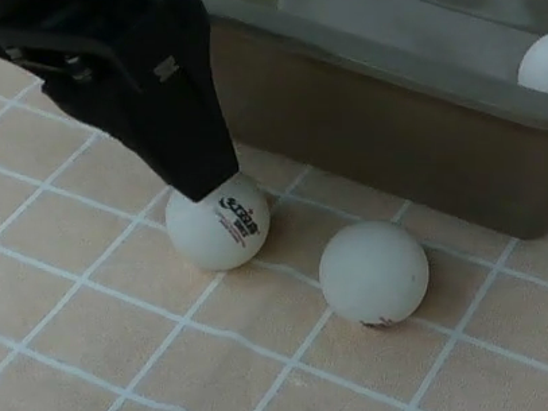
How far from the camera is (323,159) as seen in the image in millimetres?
514

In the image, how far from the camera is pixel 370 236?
439 millimetres

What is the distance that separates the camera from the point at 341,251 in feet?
1.442

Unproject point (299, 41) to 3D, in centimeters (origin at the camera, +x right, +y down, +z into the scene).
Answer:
(0.9, -5.8, 44.0)

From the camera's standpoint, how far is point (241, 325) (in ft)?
1.515

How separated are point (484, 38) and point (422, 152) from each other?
13.7 centimetres

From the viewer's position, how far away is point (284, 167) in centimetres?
52.7

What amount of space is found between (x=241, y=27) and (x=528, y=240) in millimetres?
141

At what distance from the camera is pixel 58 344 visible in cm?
46.1

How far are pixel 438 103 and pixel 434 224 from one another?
76 millimetres

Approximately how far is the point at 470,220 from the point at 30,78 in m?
0.225

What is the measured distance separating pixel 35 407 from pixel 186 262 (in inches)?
3.45

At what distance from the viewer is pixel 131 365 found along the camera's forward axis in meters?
0.450

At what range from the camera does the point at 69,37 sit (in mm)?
367

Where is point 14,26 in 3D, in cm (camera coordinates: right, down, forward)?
(-7.9, -5.4, 38.3)

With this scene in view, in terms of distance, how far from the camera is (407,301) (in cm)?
43.8

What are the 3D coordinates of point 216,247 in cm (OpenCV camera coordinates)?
(-2.2, 1.6, 46.6)
